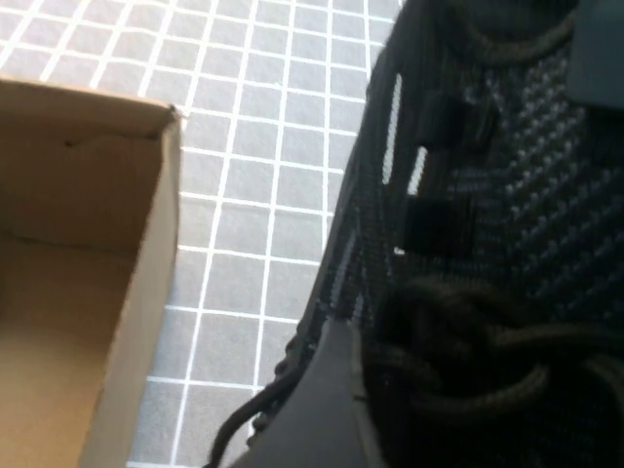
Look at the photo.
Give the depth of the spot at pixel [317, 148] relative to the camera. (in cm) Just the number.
48.1
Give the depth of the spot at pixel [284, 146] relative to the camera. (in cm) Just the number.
47.7
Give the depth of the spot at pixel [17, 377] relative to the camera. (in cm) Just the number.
32.4
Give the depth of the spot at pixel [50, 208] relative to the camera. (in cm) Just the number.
35.0
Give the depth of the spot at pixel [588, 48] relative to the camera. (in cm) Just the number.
9.1
